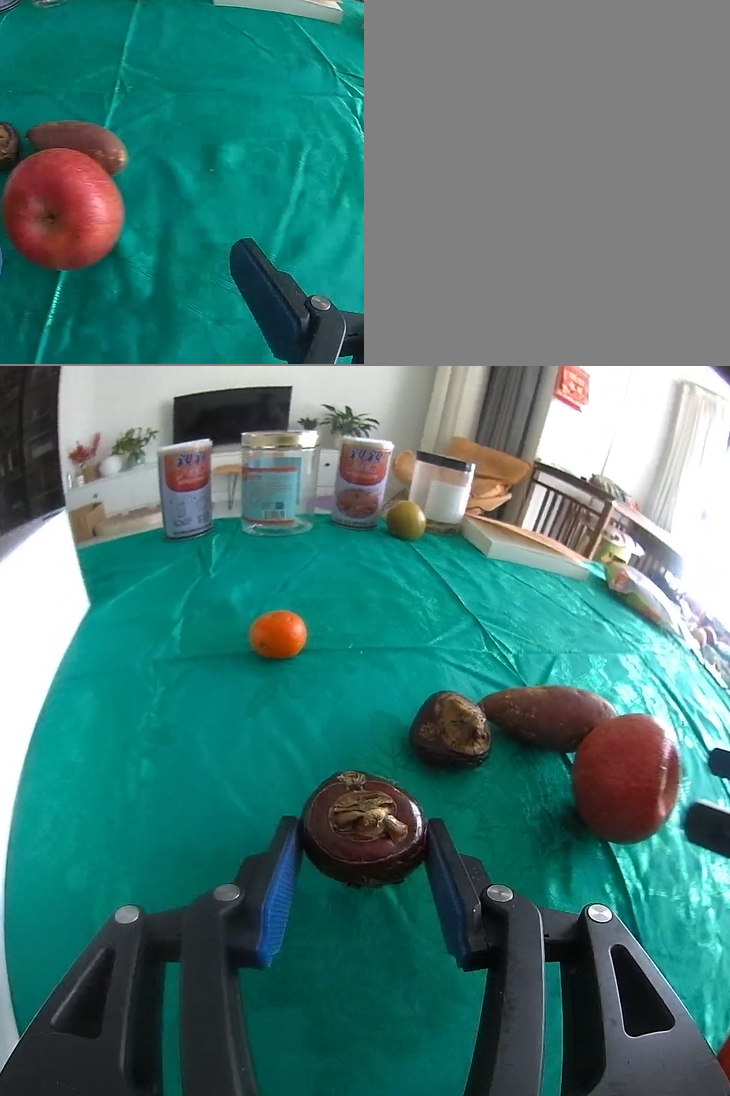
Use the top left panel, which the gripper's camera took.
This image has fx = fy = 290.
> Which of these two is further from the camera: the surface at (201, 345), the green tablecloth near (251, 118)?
green tablecloth near (251, 118)
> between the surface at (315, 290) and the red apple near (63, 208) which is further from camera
surface at (315, 290)
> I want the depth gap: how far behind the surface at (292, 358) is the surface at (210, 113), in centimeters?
17
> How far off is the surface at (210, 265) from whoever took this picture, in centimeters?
17
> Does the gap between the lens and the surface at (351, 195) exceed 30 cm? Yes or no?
no
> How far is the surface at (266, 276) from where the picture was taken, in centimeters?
9
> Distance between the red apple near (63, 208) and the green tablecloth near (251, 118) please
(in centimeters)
17
